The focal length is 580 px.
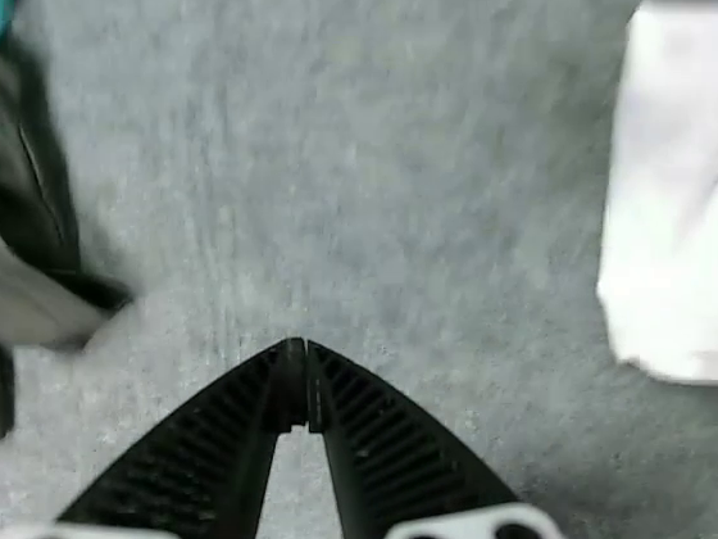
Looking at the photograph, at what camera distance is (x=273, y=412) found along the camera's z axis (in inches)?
4.54

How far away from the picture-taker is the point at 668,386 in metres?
0.256

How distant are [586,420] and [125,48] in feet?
0.840

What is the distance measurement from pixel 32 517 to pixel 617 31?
0.342 metres

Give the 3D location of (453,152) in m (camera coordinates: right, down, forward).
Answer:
(0.040, -0.049, 0.248)

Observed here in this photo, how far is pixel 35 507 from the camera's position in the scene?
0.917ft

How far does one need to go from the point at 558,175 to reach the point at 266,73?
0.426 feet

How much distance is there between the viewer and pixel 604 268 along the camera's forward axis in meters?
0.251

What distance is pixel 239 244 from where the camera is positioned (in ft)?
0.843

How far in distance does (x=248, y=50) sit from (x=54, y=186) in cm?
10.5

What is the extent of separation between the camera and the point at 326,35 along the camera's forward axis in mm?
244

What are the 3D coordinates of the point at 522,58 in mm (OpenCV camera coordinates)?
(66, -86, 242)

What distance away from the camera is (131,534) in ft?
0.247

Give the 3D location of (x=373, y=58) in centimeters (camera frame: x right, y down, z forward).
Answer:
(0.6, -8.8, 24.4)

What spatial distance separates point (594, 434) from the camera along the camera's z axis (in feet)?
0.853

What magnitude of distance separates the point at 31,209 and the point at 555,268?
225mm

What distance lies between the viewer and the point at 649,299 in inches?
9.90

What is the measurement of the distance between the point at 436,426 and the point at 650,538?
217mm

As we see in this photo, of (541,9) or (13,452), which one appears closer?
(541,9)
